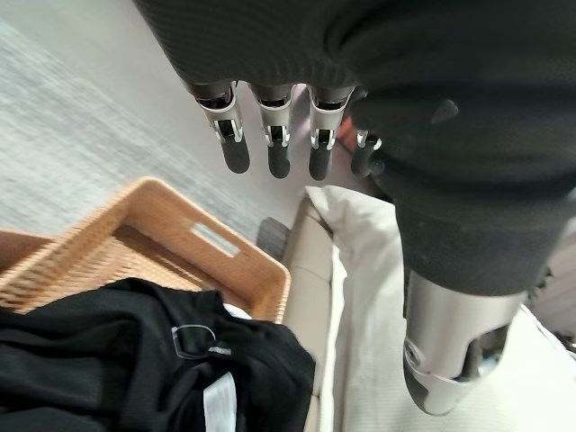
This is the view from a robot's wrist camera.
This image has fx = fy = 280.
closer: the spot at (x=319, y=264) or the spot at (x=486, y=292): The spot at (x=486, y=292)
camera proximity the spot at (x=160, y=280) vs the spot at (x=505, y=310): The spot at (x=505, y=310)
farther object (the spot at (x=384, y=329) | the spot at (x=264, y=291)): The spot at (x=264, y=291)
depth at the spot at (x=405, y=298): 8.7 centimetres
